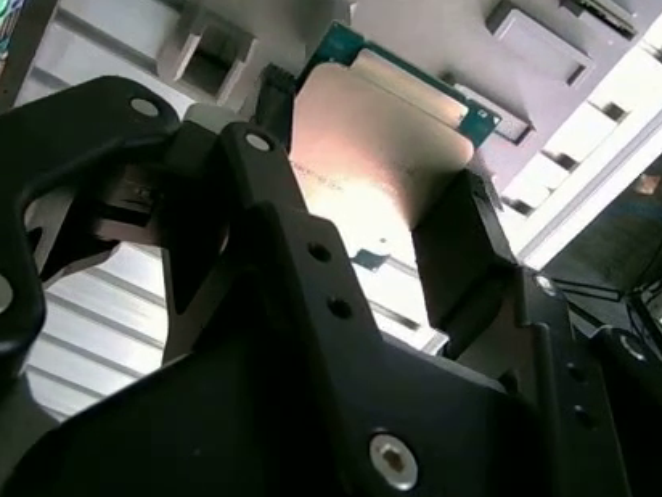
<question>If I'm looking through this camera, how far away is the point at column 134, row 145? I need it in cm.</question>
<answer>9.8 centimeters</answer>
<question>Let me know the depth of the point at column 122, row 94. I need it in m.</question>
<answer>0.106 meters</answer>
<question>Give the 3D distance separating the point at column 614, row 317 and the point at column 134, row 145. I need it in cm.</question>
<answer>153.8 centimeters</answer>
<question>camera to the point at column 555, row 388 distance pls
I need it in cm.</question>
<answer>9.1 centimeters</answer>
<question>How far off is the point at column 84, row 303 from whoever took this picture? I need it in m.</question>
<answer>0.454 meters</answer>
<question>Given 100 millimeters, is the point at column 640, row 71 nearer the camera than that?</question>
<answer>No</answer>
